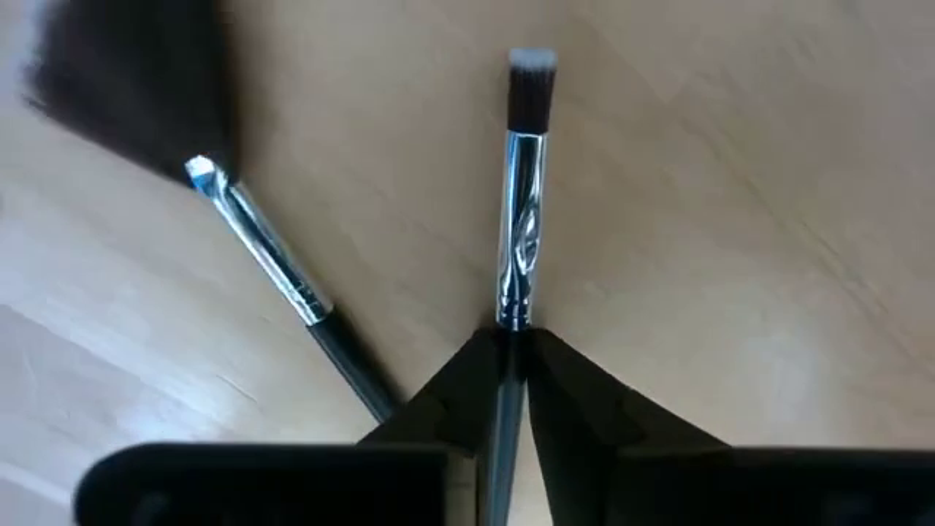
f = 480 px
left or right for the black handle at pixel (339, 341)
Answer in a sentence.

The black handle at pixel (339, 341) lies to the gripper's left.

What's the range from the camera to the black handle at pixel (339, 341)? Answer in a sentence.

In camera coordinates, the black handle at pixel (339, 341) has a depth of 4 inches.

